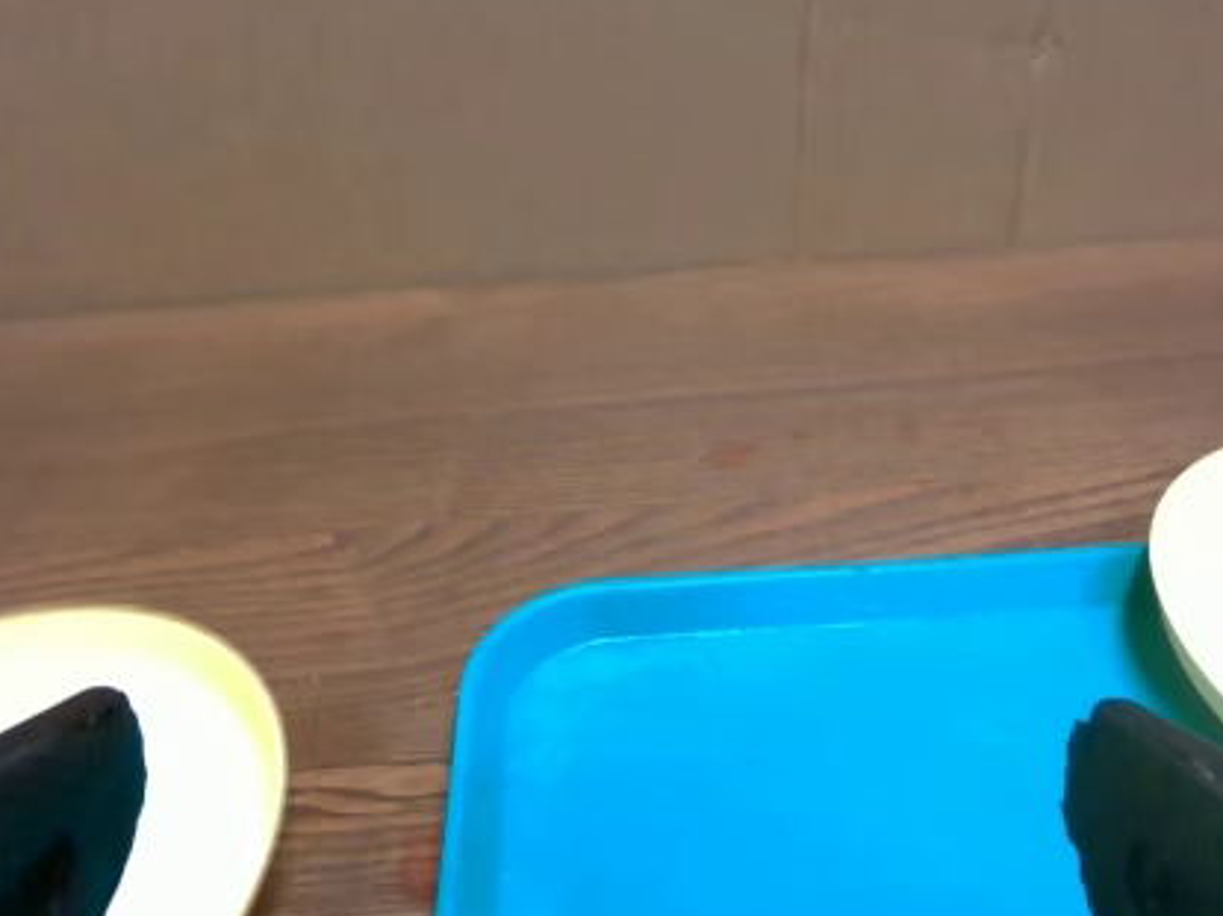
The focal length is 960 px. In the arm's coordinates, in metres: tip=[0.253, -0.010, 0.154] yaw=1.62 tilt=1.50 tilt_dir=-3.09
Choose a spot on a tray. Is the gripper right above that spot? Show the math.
Tray: at (758, 743)
Spot straight below the gripper: below the picture
Gap right in the picture ≈ 0.041 m
Gap up in the picture ≈ 0.133 m
Picture right, in the arm's axes = (cos(yaw), sin(yaw)) = (cos(1.62), sin(1.62)) = (-0.049, 0.999)
Picture up, in the arm's axes = (-sin(yaw), cos(yaw)) = (-0.999, -0.049)
Move = gap right × picture right + gap up × picture up = 0.041 × (-0.049, 0.999) + 0.133 × (-0.999, -0.049) = (-0.135, 0.034) m
New position = tip + move = (0.253, -0.010) + (-0.135, 0.034) = (0.118, 0.024) m
Distance to move = √((-0.135)² + 0.034²) = 0.139 m
Lined up (within 0.02 m)? 0.139 ≥ 0.02, so no
